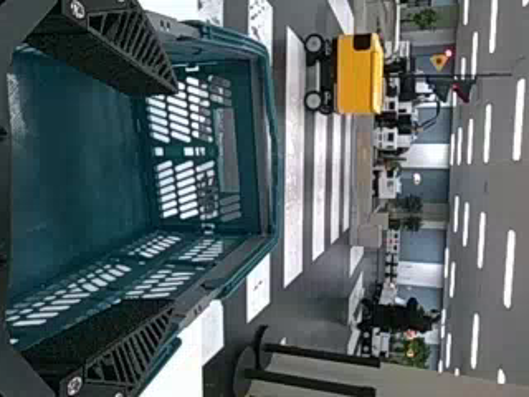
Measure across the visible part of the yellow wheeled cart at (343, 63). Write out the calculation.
Actual size: about 71.2 cm
Endpoints: (343, 35), (343, 113)
Size in pixels = 113 - 35 = 78 px
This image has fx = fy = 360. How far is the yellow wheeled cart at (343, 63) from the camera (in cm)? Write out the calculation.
Distance from the camera = focal length * actual size / size in pixels = 360 * 71.2 / 78 = 328.6 cm
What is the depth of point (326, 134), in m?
4.44
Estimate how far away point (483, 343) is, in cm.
712.9
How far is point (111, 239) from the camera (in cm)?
35.6
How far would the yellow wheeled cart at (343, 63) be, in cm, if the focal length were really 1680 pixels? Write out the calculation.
Distance from the camera = focal length * actual size / size in pixels = 1680 * 71.2 / 78 = 1533.5 cm
